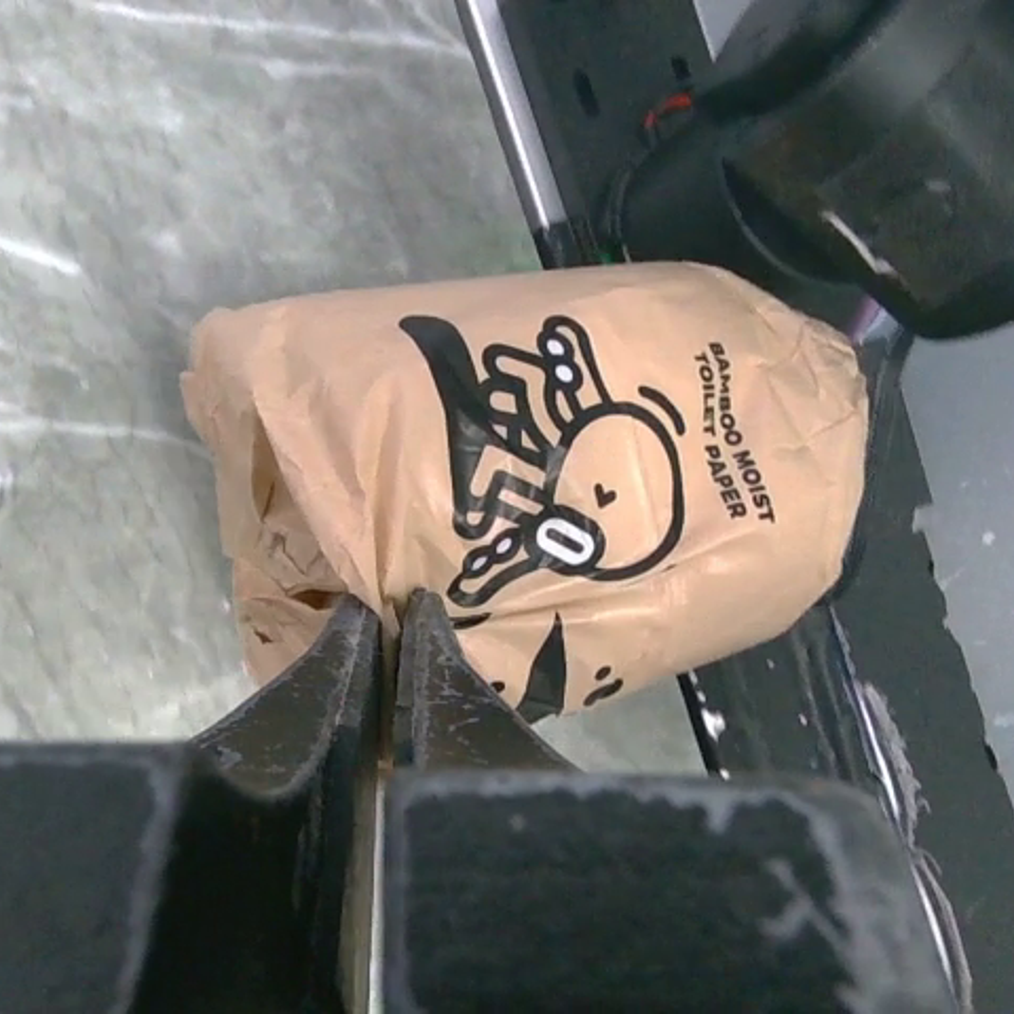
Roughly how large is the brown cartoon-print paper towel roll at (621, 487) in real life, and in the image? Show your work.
Actual size ≈ 14.0 cm
Edge pixels: (223, 526), (862, 464)
Apparent size = √((862 - 223)² + (526 - 464)²) = 642 px
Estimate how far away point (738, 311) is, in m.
0.184
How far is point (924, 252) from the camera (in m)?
0.165
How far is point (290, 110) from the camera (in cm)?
25.0
